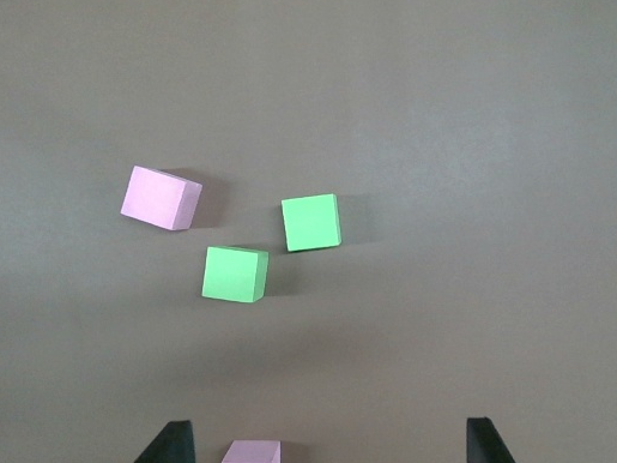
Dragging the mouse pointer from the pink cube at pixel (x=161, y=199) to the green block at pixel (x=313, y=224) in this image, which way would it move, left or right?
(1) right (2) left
1
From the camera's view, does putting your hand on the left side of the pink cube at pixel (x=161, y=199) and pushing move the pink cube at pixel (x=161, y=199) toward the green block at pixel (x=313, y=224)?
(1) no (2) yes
2
